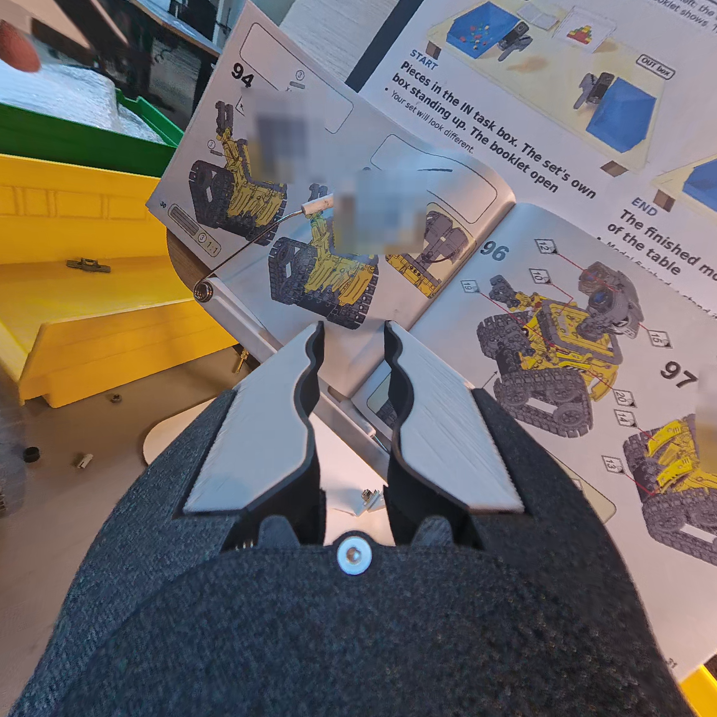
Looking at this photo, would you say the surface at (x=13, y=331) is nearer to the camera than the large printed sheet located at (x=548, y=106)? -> No.
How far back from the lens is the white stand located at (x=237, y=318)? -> It's 16.4 centimeters away.
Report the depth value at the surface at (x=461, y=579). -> Depth: 4.9 centimeters.
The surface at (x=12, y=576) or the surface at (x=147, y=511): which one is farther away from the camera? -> That would be the surface at (x=12, y=576).
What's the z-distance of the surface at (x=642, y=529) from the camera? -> It's 12.9 centimeters away.
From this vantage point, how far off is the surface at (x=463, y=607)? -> About 4.6 centimeters from the camera.
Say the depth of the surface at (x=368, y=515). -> That's 30.4 centimeters.
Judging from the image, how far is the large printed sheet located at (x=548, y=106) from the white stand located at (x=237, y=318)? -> Looks like 18.4 centimeters.
